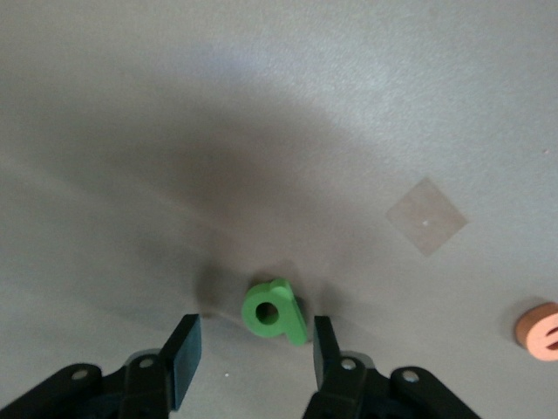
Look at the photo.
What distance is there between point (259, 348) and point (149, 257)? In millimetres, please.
69 millimetres
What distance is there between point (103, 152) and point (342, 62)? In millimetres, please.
103 millimetres
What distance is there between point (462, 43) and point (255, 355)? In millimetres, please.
164 millimetres
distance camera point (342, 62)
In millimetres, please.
130 millimetres
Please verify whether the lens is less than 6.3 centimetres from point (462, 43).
Nope
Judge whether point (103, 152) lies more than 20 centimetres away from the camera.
Nope
